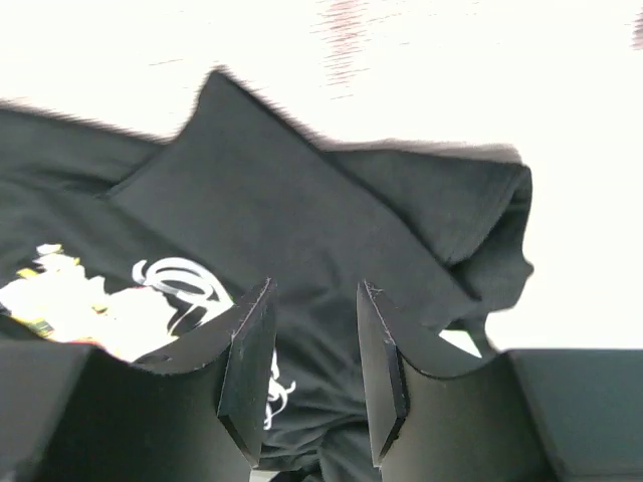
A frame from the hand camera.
> What depth would a depth sensor at the camera report for the point at (283, 466)?
approximately 40.4 cm
> What's the depth of the point at (434, 165) in this frame?
approximately 20.7 cm
> How far from the camera would you say the point at (419, 135) is?
approximately 20.7 cm
> please estimate depth for the point at (365, 451)
approximately 33.2 cm
> Roughly how far is the point at (379, 56) from the point at (365, 451) in the actual scene?
approximately 30.4 cm
> Depth to the point at (275, 273), please.
approximately 25.9 cm
> Tell me the distance from the viewpoint to the point at (512, 198).
approximately 20.1 cm
